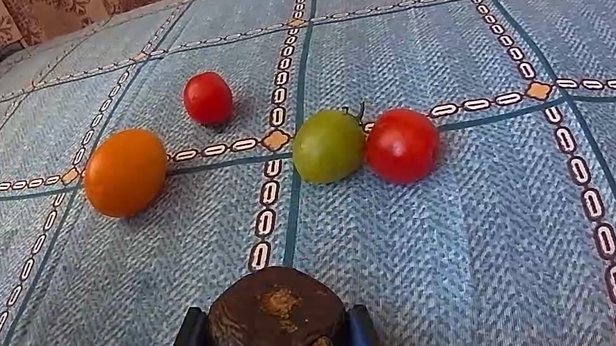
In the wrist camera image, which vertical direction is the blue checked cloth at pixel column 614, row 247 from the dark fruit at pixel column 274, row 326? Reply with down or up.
up
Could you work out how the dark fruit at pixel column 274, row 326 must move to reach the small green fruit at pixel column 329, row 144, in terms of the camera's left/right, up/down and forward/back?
2.0 cm to the right / 5.4 cm up / 5.4 cm forward
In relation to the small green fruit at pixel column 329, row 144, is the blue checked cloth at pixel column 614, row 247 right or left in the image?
right
